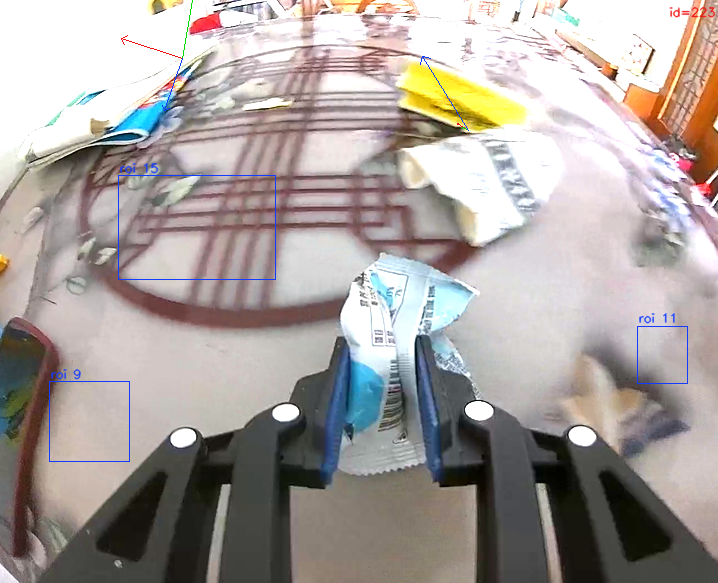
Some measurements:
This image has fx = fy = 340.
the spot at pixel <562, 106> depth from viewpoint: 30.0cm
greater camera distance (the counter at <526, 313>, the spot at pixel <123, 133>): the spot at pixel <123, 133>
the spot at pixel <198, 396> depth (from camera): 14.7cm
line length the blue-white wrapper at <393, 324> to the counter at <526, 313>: 8.7cm
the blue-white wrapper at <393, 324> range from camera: 12.3cm
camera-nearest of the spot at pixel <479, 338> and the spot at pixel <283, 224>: the spot at pixel <479, 338>
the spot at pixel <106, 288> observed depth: 18.0cm
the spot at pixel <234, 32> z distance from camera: 48.7cm
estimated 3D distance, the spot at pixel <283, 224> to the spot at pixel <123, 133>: 23.9cm
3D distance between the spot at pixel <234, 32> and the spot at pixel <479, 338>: 68.2cm
